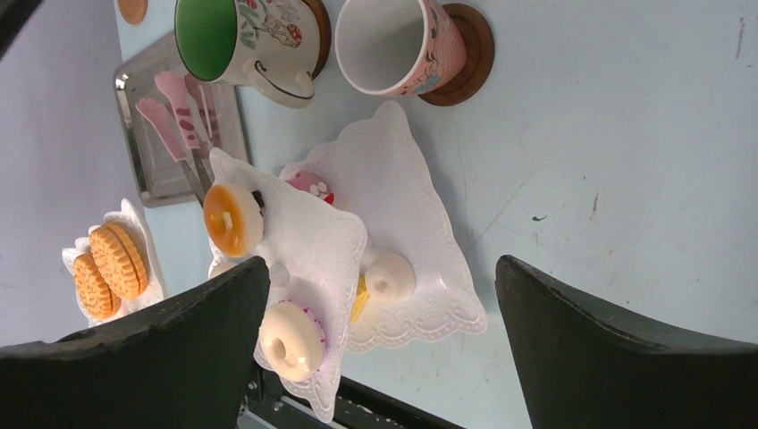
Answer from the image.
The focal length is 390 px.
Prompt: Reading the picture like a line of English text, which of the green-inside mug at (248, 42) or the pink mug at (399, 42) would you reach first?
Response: the green-inside mug

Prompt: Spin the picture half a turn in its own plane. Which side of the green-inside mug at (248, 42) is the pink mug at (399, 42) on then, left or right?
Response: left

